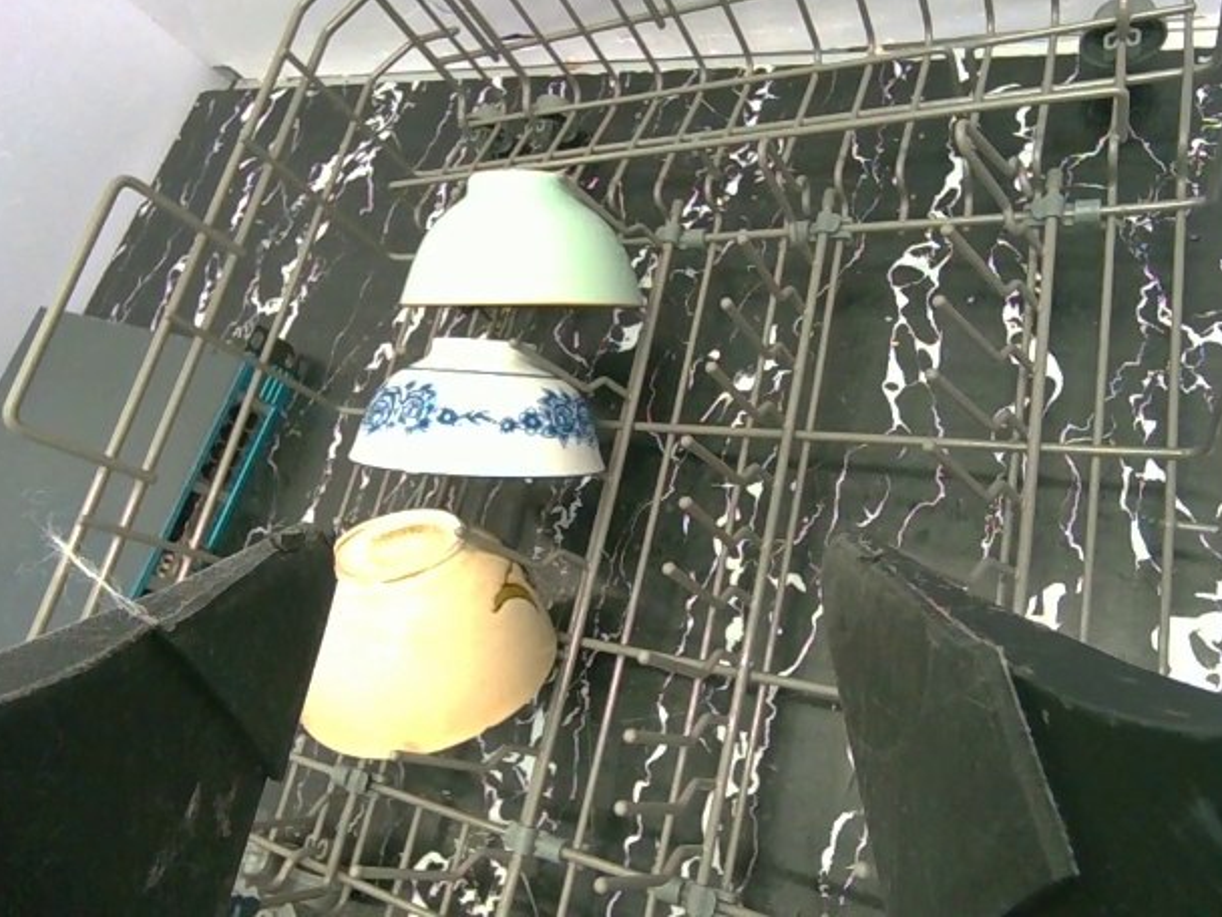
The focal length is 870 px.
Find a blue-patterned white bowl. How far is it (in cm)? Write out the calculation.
Pixel: (475, 415)
Endpoints: (368, 407), (587, 407)
Size in pixels = 587 - 368 = 219 px
Physical size: about 9.6 cm
Distance = focal length * physical size / size in pixels = 870 * 9.6 / 219 = 38.1 cm
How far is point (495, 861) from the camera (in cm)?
42.3
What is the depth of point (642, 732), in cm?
39.9
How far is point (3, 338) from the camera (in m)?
0.744
